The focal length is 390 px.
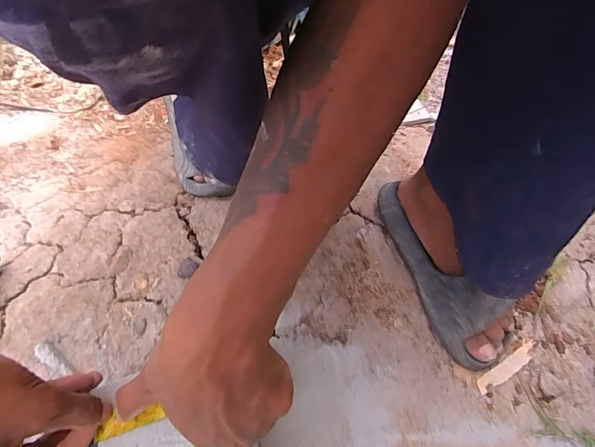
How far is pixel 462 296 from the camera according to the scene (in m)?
0.44

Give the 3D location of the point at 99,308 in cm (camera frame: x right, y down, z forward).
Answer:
(-22.4, 9.6, 44.5)

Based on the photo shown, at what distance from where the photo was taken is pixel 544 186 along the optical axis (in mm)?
262

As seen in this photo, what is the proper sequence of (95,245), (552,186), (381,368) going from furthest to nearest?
1. (95,245)
2. (381,368)
3. (552,186)

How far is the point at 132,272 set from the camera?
1.536 feet

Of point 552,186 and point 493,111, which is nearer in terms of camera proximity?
point 552,186

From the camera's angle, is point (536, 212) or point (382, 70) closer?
point (382, 70)

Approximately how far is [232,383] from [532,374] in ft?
1.39

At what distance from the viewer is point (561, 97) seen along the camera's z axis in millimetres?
241

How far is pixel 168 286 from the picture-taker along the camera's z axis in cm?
45.6

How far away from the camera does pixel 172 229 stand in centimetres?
49.6

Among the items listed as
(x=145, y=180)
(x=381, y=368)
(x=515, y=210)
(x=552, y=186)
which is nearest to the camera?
(x=552, y=186)

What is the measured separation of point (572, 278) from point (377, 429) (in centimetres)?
33.5

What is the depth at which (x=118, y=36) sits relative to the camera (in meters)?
0.11

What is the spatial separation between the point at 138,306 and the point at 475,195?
1.222 ft

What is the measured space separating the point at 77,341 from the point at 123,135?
378 millimetres

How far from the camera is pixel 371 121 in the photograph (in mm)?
188

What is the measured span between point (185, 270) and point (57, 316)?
0.478 ft

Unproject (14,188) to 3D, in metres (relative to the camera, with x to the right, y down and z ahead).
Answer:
(-0.422, -0.052, 0.587)

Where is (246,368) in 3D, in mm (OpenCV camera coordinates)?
(-28, 79, 215)

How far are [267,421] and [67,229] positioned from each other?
1.324 feet

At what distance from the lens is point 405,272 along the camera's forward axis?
500 millimetres

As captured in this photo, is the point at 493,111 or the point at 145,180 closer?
the point at 493,111
